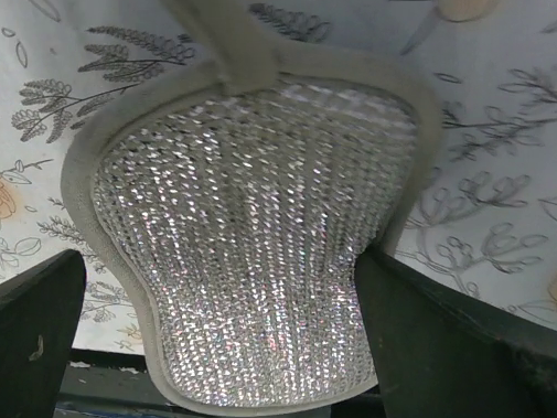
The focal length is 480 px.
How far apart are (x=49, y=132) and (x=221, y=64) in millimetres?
73

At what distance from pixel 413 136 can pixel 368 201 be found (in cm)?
2.0

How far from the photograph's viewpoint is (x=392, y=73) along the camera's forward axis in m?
0.11

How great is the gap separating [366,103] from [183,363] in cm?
11.0

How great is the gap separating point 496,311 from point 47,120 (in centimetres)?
13.3

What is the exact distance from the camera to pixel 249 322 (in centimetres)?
15.6

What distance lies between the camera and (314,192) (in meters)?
0.12

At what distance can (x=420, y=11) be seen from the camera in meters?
0.10

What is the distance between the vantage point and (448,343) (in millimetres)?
94

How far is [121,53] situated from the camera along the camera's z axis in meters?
0.12

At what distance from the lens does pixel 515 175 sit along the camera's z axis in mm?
130

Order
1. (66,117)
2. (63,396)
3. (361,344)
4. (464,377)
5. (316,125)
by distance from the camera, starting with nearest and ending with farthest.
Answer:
(464,377)
(316,125)
(66,117)
(361,344)
(63,396)

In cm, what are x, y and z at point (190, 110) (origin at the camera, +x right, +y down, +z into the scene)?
(-2.0, -2.3, 10.7)

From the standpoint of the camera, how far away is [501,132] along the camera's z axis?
4.79 inches

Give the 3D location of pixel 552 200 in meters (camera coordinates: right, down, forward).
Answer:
(0.071, -0.002, 0.133)

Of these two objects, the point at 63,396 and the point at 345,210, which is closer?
the point at 345,210

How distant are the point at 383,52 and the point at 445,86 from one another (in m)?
0.02

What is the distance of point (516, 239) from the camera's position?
0.474ft

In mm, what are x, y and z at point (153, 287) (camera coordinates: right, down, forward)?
(-38, 24, 143)

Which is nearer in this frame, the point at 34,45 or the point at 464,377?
the point at 464,377

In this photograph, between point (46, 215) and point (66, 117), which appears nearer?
point (66, 117)

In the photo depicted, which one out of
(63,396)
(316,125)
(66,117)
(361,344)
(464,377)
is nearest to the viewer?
(464,377)

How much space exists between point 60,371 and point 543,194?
13.5 centimetres
